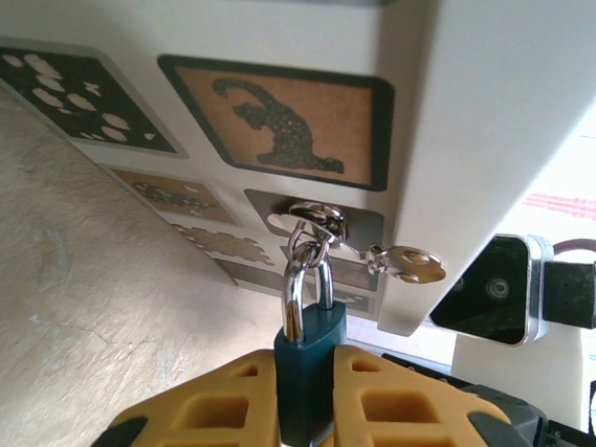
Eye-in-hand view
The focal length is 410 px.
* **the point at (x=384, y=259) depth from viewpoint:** 8.8 centimetres
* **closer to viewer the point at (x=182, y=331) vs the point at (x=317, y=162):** the point at (x=317, y=162)
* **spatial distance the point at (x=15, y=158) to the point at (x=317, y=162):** 5.6 centimetres
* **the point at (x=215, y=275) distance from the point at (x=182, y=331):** 2.8 centimetres
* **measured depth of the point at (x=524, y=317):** 15.1 centimetres
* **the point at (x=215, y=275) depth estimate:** 17.2 centimetres
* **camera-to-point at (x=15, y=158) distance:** 7.4 centimetres
